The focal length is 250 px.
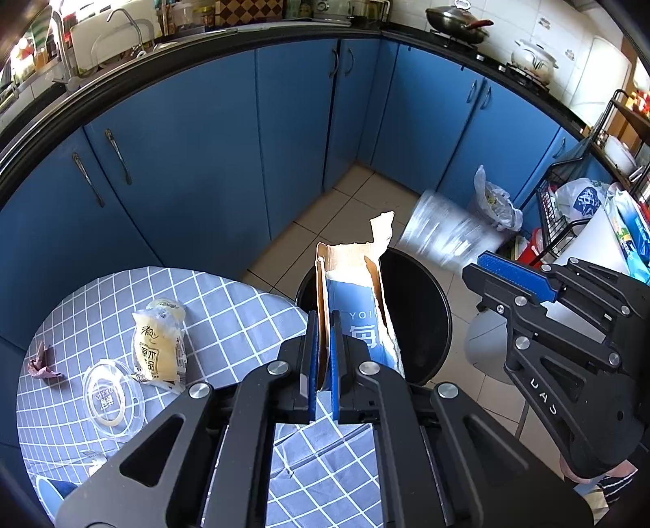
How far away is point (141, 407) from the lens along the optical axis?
6.20 inches

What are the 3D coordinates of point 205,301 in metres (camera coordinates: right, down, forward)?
(-0.116, 0.040, 0.226)

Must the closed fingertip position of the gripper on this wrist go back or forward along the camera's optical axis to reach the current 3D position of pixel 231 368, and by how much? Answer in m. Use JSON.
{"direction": "forward", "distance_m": 0.065}

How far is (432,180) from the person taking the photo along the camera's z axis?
1.125 metres

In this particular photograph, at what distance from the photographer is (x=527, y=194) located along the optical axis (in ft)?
2.689

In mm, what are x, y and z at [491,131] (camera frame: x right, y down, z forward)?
(695, -542, 766)

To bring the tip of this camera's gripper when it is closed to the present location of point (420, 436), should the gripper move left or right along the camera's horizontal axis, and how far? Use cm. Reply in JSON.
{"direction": "right", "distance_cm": 2.3}

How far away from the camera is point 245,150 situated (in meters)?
0.554

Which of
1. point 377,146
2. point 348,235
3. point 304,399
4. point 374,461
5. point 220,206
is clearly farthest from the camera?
point 377,146

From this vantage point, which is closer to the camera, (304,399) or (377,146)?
(304,399)

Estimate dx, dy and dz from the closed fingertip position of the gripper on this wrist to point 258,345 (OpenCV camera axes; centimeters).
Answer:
(-5.9, 4.0, 8.0)

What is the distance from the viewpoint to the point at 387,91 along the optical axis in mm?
908

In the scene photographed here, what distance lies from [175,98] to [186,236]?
0.321m

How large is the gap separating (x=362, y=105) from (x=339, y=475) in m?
1.191

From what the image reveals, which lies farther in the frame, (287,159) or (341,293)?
(287,159)

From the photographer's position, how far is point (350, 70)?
0.658 m

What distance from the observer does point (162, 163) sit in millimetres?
367

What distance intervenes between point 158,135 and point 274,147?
37.3 cm

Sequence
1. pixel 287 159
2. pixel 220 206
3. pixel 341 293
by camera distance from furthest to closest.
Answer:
1. pixel 287 159
2. pixel 220 206
3. pixel 341 293

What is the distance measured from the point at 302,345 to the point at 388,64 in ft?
3.813

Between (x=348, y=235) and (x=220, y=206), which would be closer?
(x=220, y=206)

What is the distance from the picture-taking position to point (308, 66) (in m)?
0.536

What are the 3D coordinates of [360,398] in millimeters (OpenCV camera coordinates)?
(11, 41, 66)

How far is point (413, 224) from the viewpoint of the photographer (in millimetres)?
170

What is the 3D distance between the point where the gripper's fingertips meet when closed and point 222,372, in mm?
125

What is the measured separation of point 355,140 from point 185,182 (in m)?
0.916

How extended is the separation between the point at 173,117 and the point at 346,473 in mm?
547
